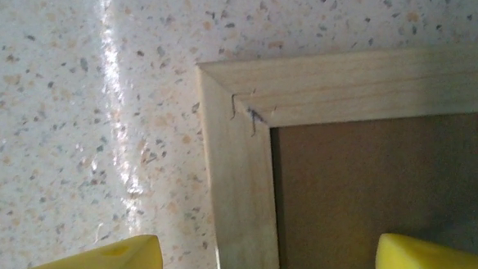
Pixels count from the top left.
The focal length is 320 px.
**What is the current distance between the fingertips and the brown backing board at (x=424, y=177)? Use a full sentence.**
The brown backing board at (x=424, y=177) is located 53 mm from the end effector's fingertips.

